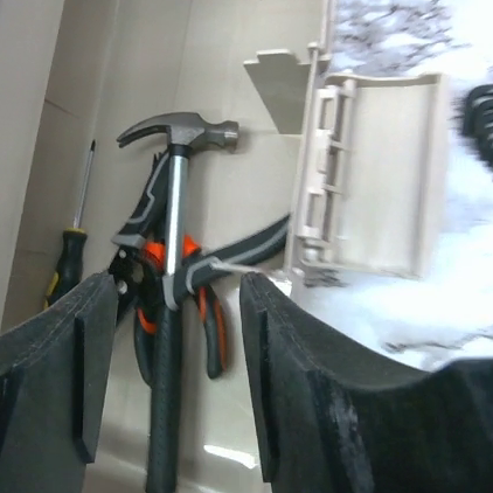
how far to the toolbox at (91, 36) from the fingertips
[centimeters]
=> 28.1
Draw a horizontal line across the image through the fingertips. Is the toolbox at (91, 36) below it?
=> no
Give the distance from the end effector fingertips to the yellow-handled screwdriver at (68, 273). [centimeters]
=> 21.2
